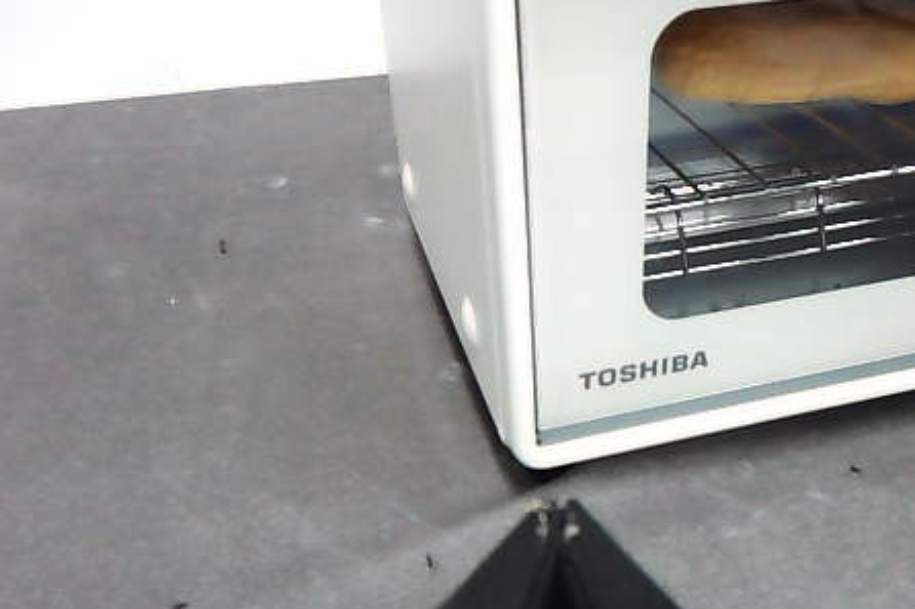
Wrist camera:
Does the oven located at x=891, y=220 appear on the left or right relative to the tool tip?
right
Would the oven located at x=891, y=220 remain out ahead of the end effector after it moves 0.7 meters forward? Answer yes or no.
No
